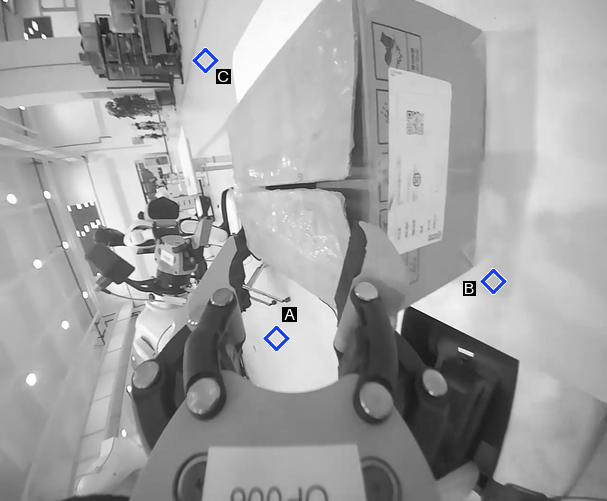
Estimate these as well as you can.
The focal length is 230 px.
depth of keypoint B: 0.23 m
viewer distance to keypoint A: 3.04 m
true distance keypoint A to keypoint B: 3.12 m
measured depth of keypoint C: 2.94 m
